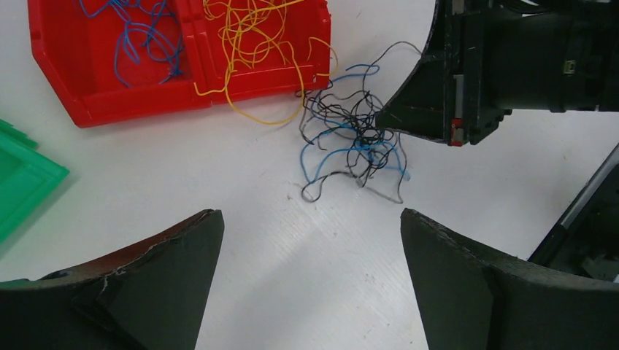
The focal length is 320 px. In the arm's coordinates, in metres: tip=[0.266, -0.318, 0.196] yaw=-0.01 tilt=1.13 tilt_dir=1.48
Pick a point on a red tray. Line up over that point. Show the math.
Red tray: pixel (74, 39)
Where the gripper would land: (283, 241)
Gap right in the image ≈ -0.204 m
Gap up in the image ≈ 0.181 m
Image right, in the arm's axes = (cos(yaw), sin(yaw)) = (cos(-0.01), sin(-0.01)) = (1.000, -0.010)
Image up, in the arm's axes = (-sin(yaw), cos(yaw)) = (0.010, 1.000)
Move = gap right × image right + gap up × image up = -0.204 × (1.000, -0.010) + 0.181 × (0.010, 1.000) = (-0.202, 0.183) m
Goal = tip + move = (0.266, -0.318) + (-0.202, 0.183) = (0.064, -0.135) m
Length of the move = √((-0.202)² + 0.183²) = 0.273 m
Lined up before the move (within 0.02 m)? 0.273 ≥ 0.02, so no
